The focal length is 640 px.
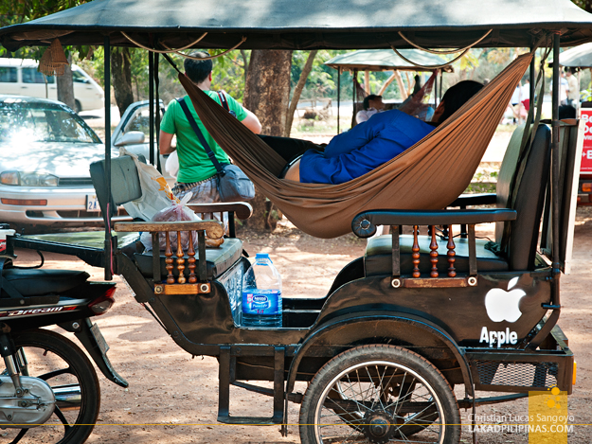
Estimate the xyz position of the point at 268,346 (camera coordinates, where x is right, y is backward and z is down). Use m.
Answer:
(-0.12, -2.87, 0.55)

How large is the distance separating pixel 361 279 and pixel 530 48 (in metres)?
1.46

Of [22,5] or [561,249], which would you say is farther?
[22,5]

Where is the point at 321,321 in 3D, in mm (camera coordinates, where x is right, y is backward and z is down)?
(113, -2838, 439)

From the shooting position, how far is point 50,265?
6991mm

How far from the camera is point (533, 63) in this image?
131 inches

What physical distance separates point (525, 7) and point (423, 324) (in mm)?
1362

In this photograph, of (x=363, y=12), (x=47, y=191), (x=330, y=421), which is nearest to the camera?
(x=363, y=12)

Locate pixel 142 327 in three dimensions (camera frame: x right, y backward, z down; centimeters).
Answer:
(-127, -530, 87)

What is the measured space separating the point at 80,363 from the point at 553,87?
96.9 inches

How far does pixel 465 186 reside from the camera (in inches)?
118

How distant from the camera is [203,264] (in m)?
2.89

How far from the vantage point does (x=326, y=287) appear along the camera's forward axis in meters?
6.37

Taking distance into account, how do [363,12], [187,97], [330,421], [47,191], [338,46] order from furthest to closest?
[47,191] > [187,97] > [338,46] > [330,421] > [363,12]

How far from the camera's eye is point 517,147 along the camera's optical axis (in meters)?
3.34

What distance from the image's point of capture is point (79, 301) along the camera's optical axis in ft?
9.93

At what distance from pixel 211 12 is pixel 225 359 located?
1.52 metres

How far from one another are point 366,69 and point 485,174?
12.0 feet

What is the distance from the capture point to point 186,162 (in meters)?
4.92

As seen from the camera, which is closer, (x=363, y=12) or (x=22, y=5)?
(x=363, y=12)

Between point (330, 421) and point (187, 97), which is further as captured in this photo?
point (187, 97)

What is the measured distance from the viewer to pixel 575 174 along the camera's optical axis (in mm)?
2792

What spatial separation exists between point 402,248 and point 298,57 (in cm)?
1773
